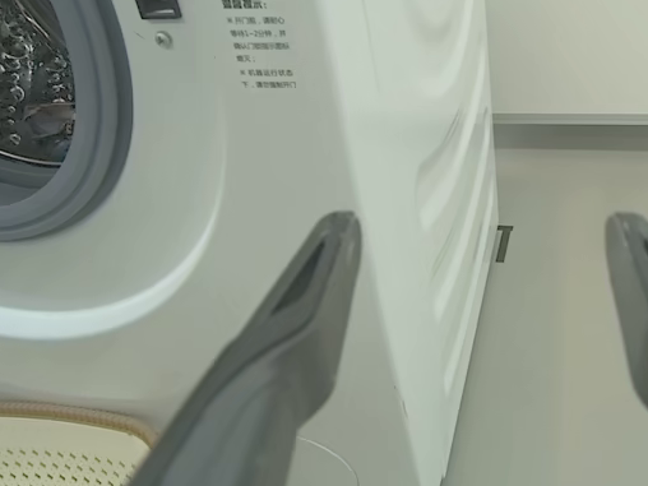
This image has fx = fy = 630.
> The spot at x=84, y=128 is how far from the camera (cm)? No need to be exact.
about 41 cm
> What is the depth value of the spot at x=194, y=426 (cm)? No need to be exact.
about 8 cm
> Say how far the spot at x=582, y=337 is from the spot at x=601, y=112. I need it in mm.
about 485 mm
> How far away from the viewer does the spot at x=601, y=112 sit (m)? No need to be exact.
about 1.03 m
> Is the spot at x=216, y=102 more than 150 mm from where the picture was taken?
yes
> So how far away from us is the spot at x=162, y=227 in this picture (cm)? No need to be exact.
about 44 cm
